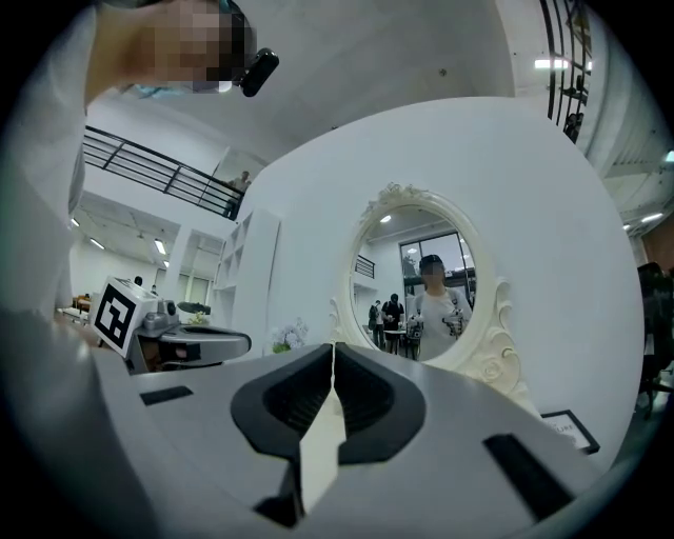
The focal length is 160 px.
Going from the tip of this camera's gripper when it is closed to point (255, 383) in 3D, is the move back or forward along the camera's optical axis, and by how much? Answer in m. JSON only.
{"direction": "back", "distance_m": 0.052}

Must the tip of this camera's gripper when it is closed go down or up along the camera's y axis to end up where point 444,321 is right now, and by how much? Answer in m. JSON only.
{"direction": "down", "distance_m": 0.113}

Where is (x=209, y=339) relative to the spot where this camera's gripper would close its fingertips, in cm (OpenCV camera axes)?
(-13.8, 2.9, 3.5)

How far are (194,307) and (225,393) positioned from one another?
2.505 meters

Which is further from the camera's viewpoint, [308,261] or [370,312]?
[308,261]

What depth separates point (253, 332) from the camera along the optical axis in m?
1.009

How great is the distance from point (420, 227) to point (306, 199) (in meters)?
0.811

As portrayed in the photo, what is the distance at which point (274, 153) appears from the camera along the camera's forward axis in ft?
12.903

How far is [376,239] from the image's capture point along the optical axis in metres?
0.663

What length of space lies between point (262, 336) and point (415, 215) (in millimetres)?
1209

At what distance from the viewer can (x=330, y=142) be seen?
1152 mm

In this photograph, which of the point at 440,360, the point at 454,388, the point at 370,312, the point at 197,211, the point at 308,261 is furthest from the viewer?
the point at 197,211

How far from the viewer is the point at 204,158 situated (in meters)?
2.881

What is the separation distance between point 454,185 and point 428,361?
59.5cm

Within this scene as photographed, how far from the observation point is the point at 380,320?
559mm

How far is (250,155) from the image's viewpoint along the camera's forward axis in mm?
3765

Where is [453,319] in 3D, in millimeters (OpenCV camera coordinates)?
(341, 157, 400)

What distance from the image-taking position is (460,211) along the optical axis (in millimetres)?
421

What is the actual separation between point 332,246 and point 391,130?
0.778 m

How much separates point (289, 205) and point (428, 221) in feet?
3.469

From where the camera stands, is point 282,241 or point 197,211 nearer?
point 282,241

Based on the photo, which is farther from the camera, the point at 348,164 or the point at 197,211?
the point at 197,211

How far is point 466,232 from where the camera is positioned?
41.1cm

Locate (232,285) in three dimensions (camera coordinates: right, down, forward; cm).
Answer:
(-79.3, 14.5, 106.2)

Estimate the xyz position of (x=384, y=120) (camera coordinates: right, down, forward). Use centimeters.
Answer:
(30.3, -94.8, 79.6)

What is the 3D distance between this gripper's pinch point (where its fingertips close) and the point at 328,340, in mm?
596

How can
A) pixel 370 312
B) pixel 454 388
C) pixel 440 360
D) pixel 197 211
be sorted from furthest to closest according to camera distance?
pixel 197 211, pixel 370 312, pixel 440 360, pixel 454 388
